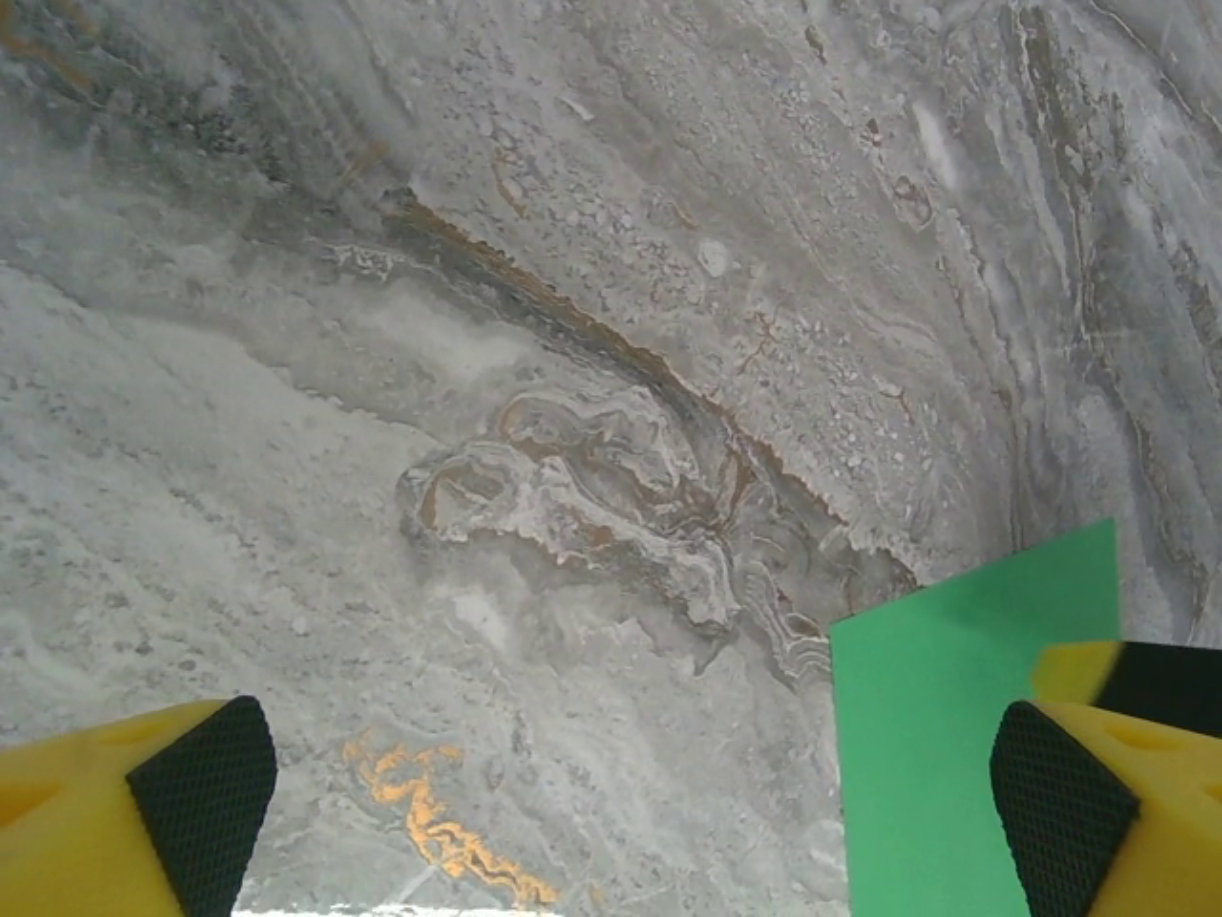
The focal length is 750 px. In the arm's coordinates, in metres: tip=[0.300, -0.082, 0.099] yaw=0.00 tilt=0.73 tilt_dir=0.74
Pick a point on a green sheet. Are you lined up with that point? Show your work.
Green sheet: at (965, 747)
Going straight down, the gripper lands at: (412, 624)
Gap right in the picture ~ 0.211 m
Gap up in the picture ~ -0.071 m
Picture right, in the arm's axes = (cos(yaw), sin(yaw)) = (cos(0.00), sin(0.00)) = (1.000, 0.000)
Picture up, in the arm's axes = (-sin(yaw), cos(yaw)) = (0.000, 1.000)
Move = gap right * picture right + gap up * picture up = 0.211 * (1.000, 0.000) + (-0.071) * (0.000, 1.000) = (0.211, -0.071) m
Target = tip + move = (0.300, -0.082) + (0.211, -0.071) = (0.511, -0.153) m
Length of the move = sqrt(0.211**2 + (-0.071)**2) = 0.223 m
Lined up (within 0.02 m)? 0.223 >= 0.02, so no
